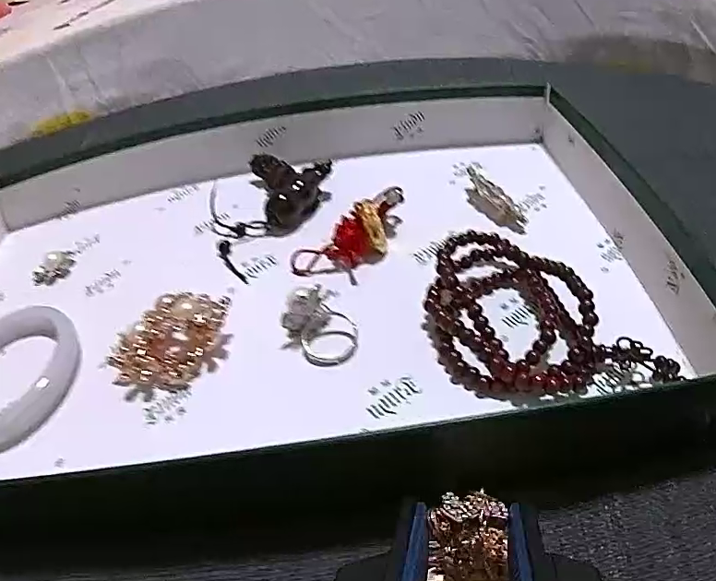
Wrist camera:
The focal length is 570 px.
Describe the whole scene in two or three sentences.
A shallow tray with a white printed lining and dark green edges holds spread-out jewellery, including a dark red bead strand, a white bangle, a ring and several ornaments. At the bottom edge, a gripper with blue-lined jaws holds a sparkly gold-coloured piece. A pale cloth lies behind the tray.

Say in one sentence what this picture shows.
A gripper holds an ornate gold-coloured piece in front of a shallow, white-lined tray of assorted jewellery.

At what distance from the camera does the gold brooch at x=172, y=340 appear? Answer in a sentence.
From where the picture was taken, the gold brooch at x=172, y=340 is about 19.6 centimeters away.

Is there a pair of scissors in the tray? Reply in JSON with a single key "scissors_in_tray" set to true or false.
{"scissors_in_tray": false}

Depth to the green tray at x=304, y=474, please. Answer in a sentence.
The camera sees the green tray at x=304, y=474 at a depth of 13.0 centimeters.

Calculate the distance from the black pendant at x=285, y=188 to the gold brooch at x=172, y=340. Answer in a sentence.
distance from the black pendant at x=285, y=188 to the gold brooch at x=172, y=340 is roughly 9.1 centimeters

The black pendant at x=285, y=188 — depth? Answer in a sentence.
The distance from the camera to the black pendant at x=285, y=188 is 25.4 centimeters.

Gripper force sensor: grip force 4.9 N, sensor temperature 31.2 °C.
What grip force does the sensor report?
The sensor reports a grip force of 4.9 N.

